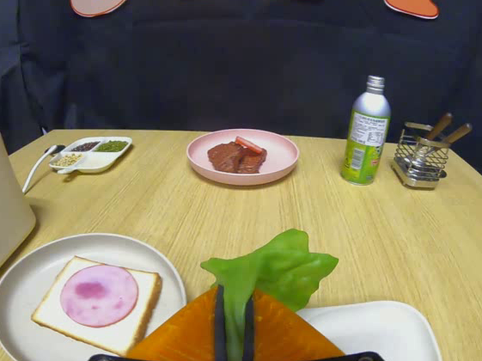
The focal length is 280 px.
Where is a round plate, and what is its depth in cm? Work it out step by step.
Pixel: (280, 148)
Endpoints: (188, 157), (297, 157)
Span in pixels = 297 − 188 = 109 px
Actual span ≈ 21.2 cm
Distance = focal length × actual span ÷ span in pixels = 280 × 21.2 ÷ 109 = 54.5 cm
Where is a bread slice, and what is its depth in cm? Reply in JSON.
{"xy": [115, 337], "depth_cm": 17.6}
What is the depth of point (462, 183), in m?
0.452
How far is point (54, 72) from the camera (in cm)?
83.9
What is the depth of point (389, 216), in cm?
37.7
